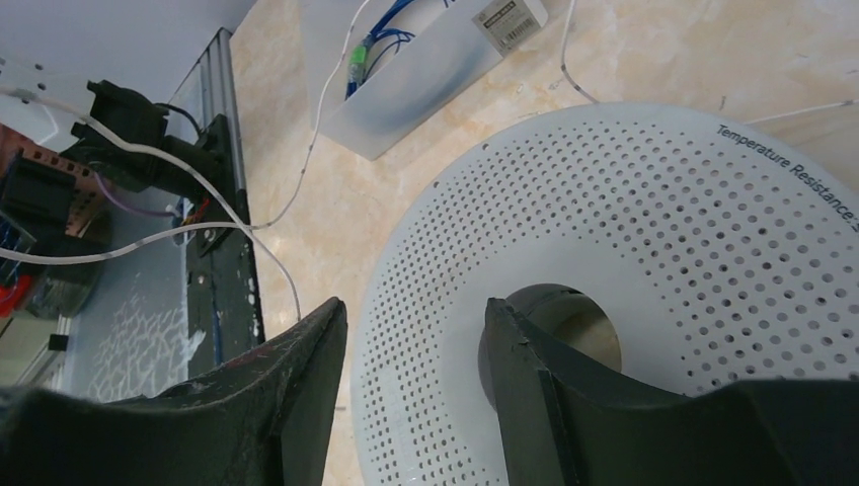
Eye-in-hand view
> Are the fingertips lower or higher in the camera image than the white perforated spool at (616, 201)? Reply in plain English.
The fingertips are lower in the camera image.
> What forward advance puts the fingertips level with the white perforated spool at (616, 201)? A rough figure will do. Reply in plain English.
About 3 cm.
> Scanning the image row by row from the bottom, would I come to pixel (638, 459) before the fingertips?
Yes.
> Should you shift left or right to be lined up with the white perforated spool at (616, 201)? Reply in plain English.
That's right.
